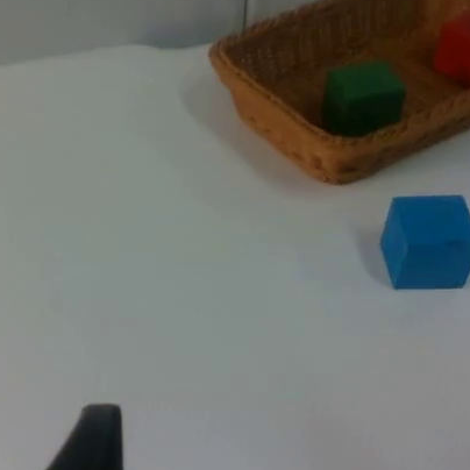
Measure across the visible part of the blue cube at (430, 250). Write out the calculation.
Physical size ≈ 6.6 cm
Opposite edges: (429, 196), (432, 287)
Size in the image = √((432 - 429)² + (287 - 196)²) = 91 px
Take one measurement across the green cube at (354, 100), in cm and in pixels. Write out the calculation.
Physical size ≈ 6.8 cm
Opposite edges: (323, 105), (405, 93)
Size in the image = √((405 - 323)² + (105 - 93)²) = 83 px
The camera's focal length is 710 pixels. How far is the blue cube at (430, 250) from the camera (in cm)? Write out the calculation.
Depth = focal length × physical size / size in the image = 710 × 6.6 / 91 = 51.5 cm
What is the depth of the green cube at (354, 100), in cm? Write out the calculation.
Depth = focal length × physical size / size in the image = 710 × 6.8 / 83 = 58.2 cm
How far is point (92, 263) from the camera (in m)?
0.56
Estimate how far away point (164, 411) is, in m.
0.46
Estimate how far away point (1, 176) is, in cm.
63.3
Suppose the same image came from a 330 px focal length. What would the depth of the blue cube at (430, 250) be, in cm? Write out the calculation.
Depth = focal length × physical size / size in the image = 330 × 6.6 / 91 = 23.9 cm
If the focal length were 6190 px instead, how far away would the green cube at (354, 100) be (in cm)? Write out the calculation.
Depth = focal length × physical size / size in the image = 6190 × 6.8 / 83 = 507.1 cm
